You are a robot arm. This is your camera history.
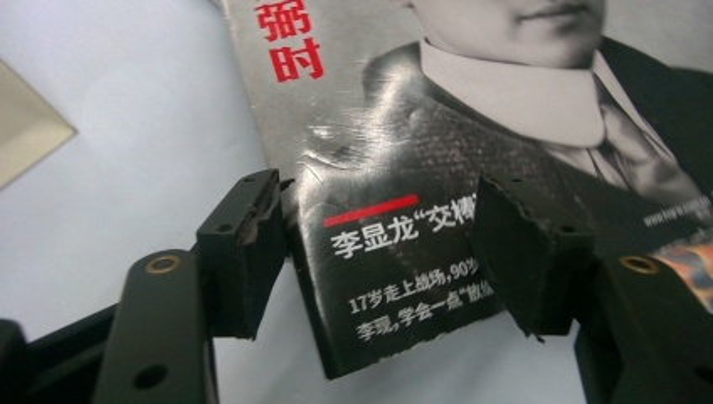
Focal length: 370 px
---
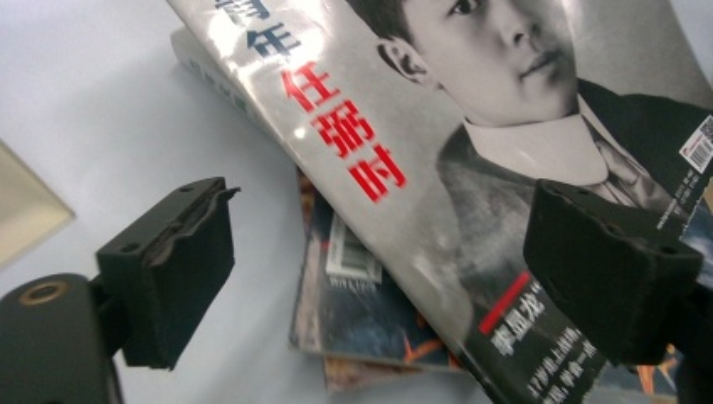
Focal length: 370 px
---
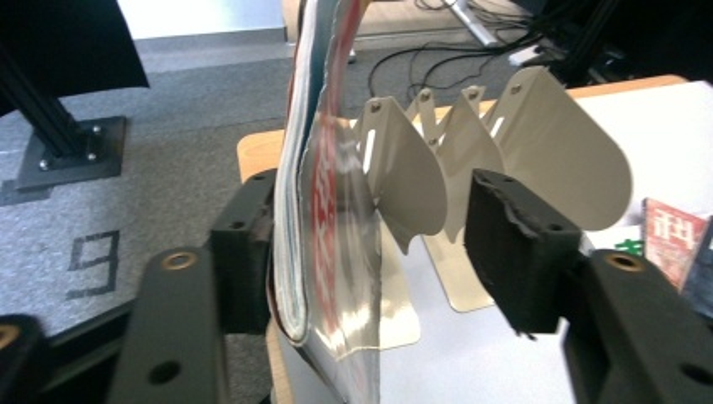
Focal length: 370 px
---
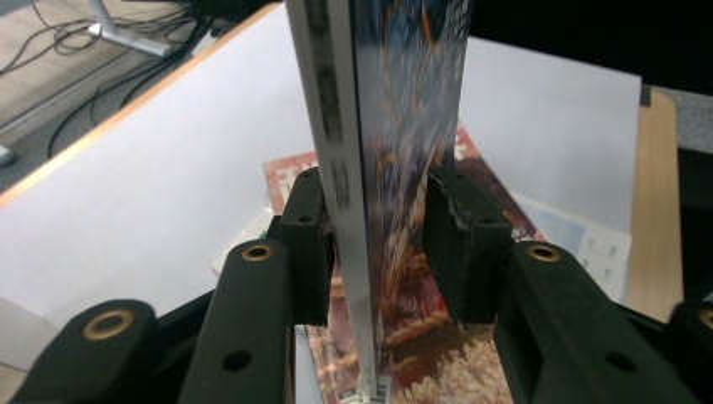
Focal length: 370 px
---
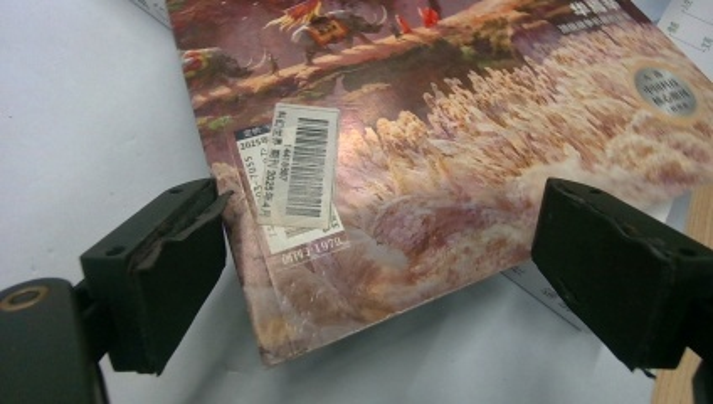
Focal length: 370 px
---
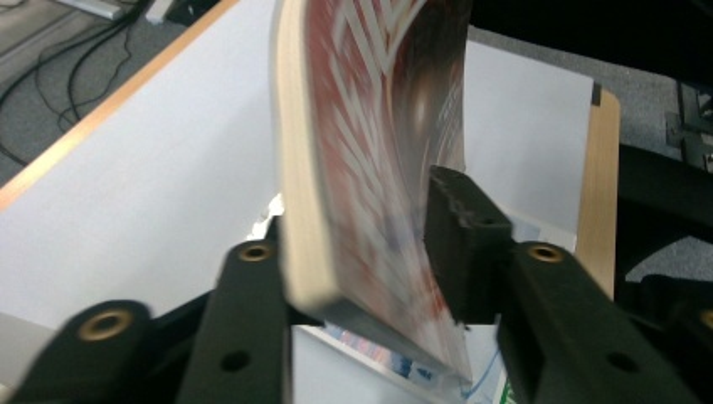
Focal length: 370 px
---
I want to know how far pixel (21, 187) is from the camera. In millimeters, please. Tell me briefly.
Close to 365 mm.
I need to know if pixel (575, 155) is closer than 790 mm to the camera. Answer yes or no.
yes
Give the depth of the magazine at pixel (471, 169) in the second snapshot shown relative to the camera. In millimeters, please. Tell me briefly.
About 137 mm from the camera.
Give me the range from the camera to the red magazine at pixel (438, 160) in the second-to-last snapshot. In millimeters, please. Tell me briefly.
Depth: 103 mm.
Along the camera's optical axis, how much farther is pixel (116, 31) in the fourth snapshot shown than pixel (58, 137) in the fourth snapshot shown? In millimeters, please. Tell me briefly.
Close to 408 mm.
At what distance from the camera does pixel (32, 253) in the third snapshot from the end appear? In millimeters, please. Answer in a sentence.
That's 301 mm.
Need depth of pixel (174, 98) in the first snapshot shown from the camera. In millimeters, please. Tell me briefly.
Roughly 163 mm from the viewpoint.
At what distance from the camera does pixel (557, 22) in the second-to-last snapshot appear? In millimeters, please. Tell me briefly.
Roughly 138 mm from the viewpoint.
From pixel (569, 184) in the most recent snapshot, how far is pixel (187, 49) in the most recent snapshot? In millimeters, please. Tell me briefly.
Close to 489 mm.
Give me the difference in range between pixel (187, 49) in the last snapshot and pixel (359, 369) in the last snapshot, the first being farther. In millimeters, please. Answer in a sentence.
My estimate is 191 mm.
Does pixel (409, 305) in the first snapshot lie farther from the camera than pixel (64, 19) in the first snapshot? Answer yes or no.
no
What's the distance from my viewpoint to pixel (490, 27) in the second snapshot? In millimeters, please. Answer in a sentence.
The depth is 155 mm.
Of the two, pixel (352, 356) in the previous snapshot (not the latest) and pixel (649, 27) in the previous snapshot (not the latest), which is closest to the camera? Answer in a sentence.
Pixel (352, 356) in the previous snapshot (not the latest) is closest.
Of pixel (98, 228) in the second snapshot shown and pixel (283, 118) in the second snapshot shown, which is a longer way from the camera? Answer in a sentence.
Pixel (98, 228) in the second snapshot shown is further away.
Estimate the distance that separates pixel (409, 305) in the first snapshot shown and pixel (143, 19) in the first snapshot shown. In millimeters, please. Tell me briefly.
Straight line: 183 mm.
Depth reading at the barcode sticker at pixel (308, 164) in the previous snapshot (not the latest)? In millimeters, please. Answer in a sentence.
The depth is 102 mm.
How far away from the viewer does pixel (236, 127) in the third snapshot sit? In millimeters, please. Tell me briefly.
Roughly 1401 mm.
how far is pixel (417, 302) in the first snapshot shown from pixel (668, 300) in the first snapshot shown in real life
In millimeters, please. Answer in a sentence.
It's about 65 mm.
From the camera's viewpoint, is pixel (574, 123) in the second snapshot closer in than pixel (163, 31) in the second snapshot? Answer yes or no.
yes
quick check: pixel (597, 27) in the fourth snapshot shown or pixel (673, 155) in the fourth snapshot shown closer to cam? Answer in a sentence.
I'd say pixel (673, 155) in the fourth snapshot shown.
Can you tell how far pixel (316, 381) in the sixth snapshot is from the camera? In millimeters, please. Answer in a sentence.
It's about 275 mm away.
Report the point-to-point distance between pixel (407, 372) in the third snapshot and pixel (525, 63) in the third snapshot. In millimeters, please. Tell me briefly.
Close to 1887 mm.
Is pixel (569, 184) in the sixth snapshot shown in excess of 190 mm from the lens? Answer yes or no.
yes
